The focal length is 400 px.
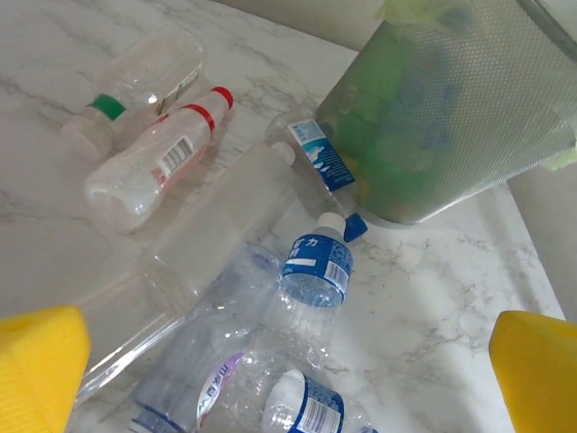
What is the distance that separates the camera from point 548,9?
0.892 feet

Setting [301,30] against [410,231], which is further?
[301,30]

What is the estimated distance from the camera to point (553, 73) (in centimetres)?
28.7

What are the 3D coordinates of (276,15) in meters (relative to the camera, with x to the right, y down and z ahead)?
(-0.019, -0.313, 0.615)

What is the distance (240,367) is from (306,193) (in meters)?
0.22

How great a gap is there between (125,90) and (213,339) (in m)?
0.23

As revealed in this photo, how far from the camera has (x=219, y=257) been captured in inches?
13.33

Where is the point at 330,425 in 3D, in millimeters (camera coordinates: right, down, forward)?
(32, 161, 313)

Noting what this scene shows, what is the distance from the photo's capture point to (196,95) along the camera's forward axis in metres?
0.45

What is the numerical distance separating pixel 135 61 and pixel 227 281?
0.730 feet

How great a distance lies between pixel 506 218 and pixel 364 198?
350 millimetres

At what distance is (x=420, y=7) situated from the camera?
0.34 meters

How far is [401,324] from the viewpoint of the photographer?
0.47 m

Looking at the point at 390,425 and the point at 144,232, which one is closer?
the point at 144,232

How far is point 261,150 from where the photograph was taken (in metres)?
0.41

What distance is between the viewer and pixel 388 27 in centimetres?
38.8

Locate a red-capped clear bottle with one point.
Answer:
(158,160)

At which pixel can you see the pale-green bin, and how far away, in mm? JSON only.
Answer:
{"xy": [471, 93], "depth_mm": 335}

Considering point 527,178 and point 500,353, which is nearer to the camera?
point 500,353
